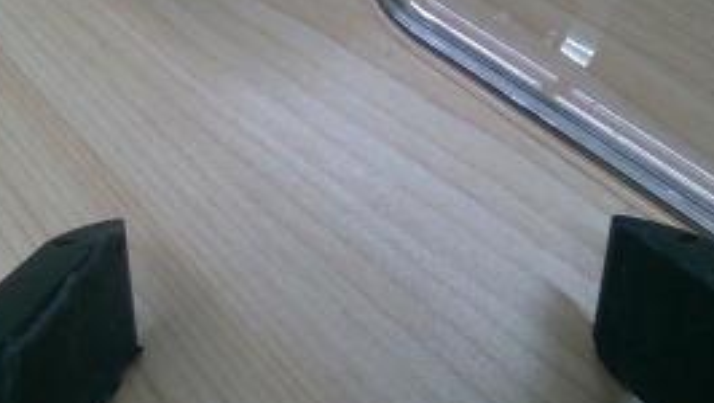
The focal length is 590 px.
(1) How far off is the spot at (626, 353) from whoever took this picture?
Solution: 8.3 centimeters
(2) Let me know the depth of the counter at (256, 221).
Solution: 11.1 centimeters
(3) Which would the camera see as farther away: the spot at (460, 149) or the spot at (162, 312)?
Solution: The spot at (460, 149)
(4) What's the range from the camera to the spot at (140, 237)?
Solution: 10.8 centimeters
